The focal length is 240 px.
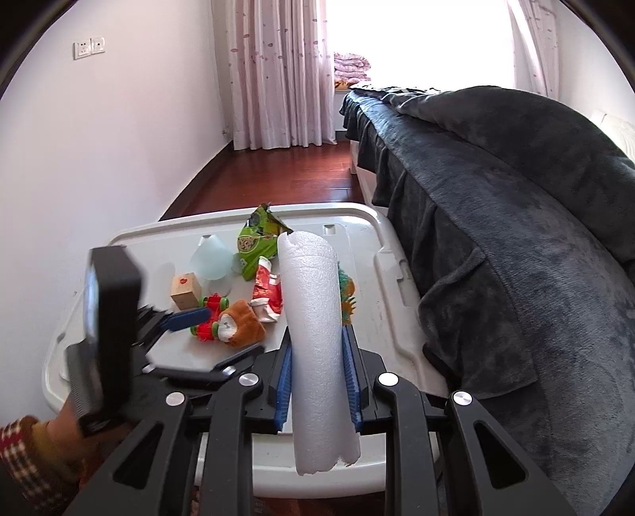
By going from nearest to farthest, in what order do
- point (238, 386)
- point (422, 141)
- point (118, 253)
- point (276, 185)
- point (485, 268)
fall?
1. point (238, 386)
2. point (118, 253)
3. point (485, 268)
4. point (422, 141)
5. point (276, 185)

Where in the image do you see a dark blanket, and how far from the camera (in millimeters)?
[516,238], 168 millimeters

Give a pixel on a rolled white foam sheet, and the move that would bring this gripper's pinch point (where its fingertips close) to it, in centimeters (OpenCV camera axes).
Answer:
(318, 349), offset (-0.2, -0.5, -2.8)

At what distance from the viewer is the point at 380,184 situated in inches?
18.76

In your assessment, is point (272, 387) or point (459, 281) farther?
point (459, 281)

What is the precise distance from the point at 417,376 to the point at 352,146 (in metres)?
1.33

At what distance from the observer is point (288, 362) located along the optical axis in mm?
94

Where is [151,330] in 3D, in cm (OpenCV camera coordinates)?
(-14.8, 4.8, 17.4)

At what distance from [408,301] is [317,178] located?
1.21m

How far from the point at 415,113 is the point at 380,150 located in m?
0.12

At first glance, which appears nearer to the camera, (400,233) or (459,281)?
(459,281)

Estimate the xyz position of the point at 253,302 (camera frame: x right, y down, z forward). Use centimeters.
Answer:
(-7.7, 3.1, 27.1)

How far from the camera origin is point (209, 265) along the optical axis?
0.31m

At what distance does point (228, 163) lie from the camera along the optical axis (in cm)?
161.2

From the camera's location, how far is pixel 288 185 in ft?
4.25

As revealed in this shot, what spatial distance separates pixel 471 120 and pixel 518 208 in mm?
199

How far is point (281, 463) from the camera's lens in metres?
0.18

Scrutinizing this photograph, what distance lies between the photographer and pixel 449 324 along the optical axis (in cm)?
22.9

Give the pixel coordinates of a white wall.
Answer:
(99, 159)

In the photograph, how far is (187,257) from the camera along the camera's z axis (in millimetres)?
375
